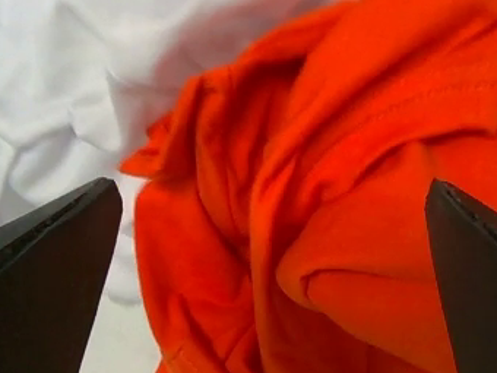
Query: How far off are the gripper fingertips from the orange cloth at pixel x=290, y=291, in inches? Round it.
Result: 3 in from the fingertips.
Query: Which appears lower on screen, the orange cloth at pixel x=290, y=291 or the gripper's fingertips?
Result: The orange cloth at pixel x=290, y=291 is lower in the image.
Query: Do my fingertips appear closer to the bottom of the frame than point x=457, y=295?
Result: No.
